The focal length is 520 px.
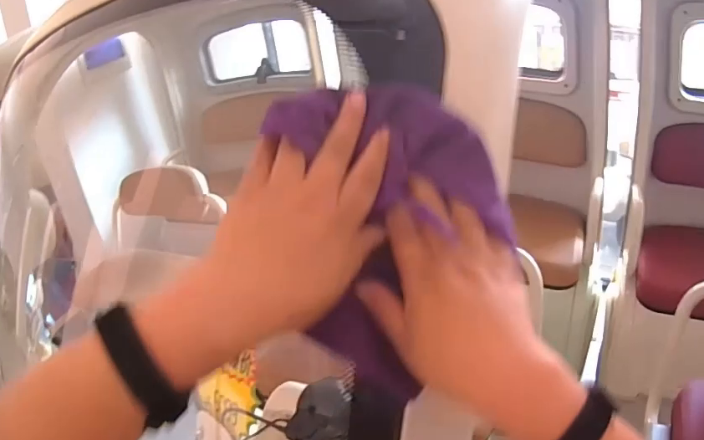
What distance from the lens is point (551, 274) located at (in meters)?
1.397

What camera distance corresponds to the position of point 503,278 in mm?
313

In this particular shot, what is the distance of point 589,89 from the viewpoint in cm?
145.2

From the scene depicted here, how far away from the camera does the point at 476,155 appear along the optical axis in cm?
33.5

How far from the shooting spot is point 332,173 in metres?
0.317

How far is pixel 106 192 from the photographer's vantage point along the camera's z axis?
7.521 ft

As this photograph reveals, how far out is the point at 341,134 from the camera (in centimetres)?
32.9

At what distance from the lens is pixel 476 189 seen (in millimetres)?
339

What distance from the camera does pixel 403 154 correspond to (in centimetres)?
33.1
